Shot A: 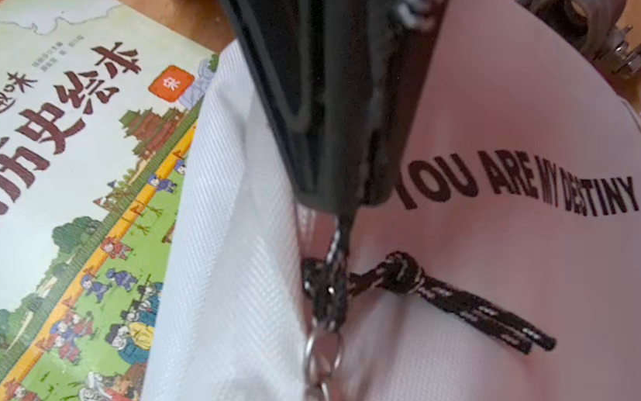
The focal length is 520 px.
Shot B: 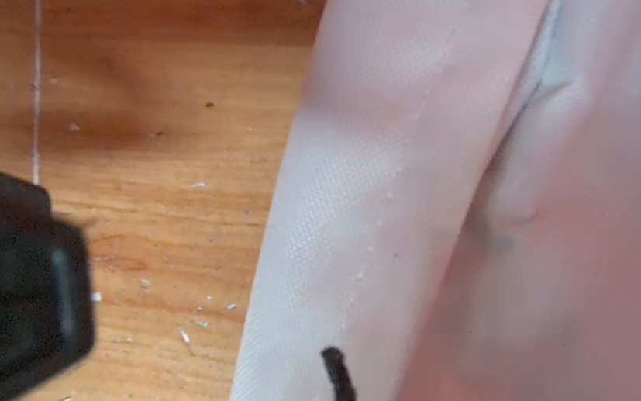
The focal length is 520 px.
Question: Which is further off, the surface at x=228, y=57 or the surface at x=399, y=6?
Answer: The surface at x=228, y=57.

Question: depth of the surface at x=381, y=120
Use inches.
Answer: 4.4 inches.

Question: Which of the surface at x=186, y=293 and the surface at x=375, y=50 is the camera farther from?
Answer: The surface at x=186, y=293.

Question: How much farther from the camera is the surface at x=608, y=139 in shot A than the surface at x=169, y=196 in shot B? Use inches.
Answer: 2.9 inches.

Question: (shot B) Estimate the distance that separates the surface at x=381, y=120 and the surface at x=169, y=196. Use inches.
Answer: 3.2 inches.

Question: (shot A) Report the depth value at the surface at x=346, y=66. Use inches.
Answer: 2.8 inches.

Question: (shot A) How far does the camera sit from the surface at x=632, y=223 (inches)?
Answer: 9.0 inches.

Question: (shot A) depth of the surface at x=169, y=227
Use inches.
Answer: 8.4 inches.

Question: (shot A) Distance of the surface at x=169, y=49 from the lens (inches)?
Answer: 10.6 inches.

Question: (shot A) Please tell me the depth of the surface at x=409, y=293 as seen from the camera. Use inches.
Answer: 5.1 inches.

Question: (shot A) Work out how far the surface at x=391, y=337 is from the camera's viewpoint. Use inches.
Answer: 4.7 inches.

